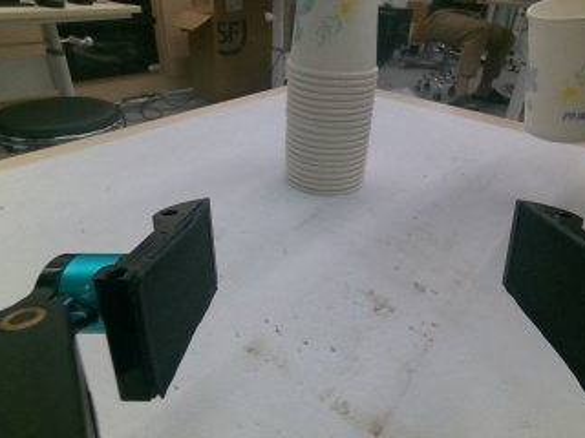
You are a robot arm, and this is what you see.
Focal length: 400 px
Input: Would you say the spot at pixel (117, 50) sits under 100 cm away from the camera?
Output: No.
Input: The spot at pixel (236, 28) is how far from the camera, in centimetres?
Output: 247 cm.
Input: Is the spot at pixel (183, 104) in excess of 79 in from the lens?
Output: Yes.
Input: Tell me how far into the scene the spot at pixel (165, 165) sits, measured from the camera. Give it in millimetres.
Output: 378 mm.
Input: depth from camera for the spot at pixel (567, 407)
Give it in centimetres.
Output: 17 cm.
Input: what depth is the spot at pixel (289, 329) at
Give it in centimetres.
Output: 21 cm.
